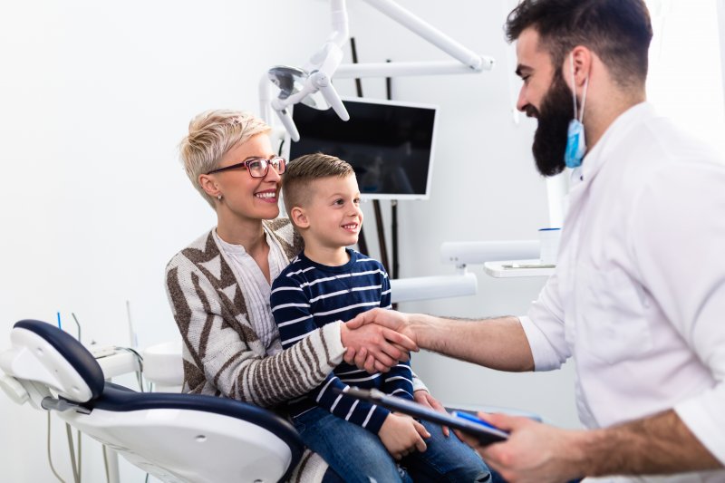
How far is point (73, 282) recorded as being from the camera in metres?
2.09

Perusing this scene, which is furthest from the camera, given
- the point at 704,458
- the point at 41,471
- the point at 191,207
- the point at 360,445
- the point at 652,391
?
the point at 191,207

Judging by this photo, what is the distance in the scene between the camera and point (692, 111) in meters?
2.43

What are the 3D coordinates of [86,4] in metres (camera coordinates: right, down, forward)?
(-0.96, -0.82, 2.18)

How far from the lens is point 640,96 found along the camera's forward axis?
40.6 inches

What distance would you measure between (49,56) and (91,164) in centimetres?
37

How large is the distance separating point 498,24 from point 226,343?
2.22 metres

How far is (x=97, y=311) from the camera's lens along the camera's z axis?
2150 mm

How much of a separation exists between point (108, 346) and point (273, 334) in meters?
0.82

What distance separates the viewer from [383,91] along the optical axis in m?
3.23

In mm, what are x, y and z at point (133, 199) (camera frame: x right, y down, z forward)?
(-829, -151, 2285)

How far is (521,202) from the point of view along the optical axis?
287 cm

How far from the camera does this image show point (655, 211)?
84 cm

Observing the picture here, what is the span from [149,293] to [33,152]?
0.63 m

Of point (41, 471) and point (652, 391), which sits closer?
point (652, 391)

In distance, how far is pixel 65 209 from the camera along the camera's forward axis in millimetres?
2082

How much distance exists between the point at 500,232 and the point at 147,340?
5.28 ft

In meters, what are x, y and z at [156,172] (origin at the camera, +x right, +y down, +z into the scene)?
(-0.77, -0.26, 2.36)

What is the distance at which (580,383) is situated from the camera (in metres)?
1.02

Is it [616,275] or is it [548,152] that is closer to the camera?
[616,275]

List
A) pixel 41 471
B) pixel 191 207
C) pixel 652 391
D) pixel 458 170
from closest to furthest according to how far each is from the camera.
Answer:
pixel 652 391
pixel 41 471
pixel 191 207
pixel 458 170

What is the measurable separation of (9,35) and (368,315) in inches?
60.6
